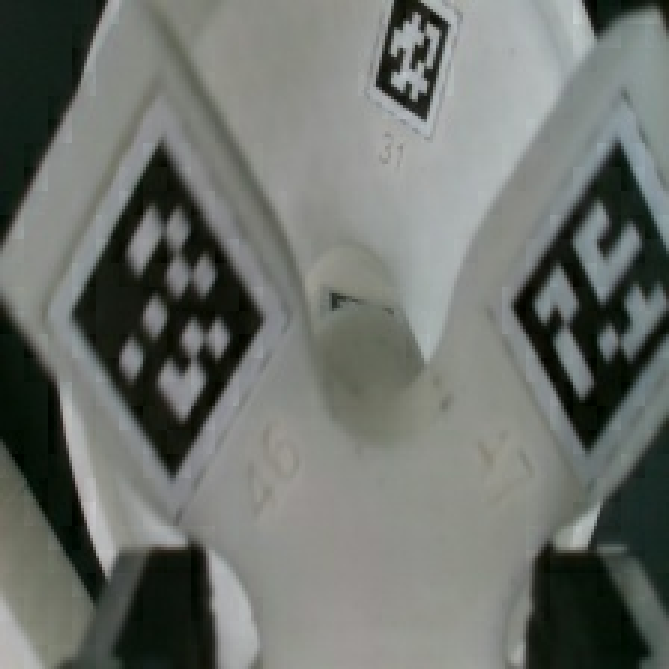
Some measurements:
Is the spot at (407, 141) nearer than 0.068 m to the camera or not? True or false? false
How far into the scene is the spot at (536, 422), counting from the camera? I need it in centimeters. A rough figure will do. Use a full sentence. The depth of the spot at (536, 422) is 7 cm.
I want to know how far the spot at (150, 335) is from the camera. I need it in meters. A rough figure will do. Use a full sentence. Relative to the camera, the spot at (150, 335) sits at a depth of 0.06 m.
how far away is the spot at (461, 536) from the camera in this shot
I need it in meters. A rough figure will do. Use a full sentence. From the viewpoint of this photo, the spot at (461, 536) is 0.07 m away.
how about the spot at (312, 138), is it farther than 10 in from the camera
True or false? false
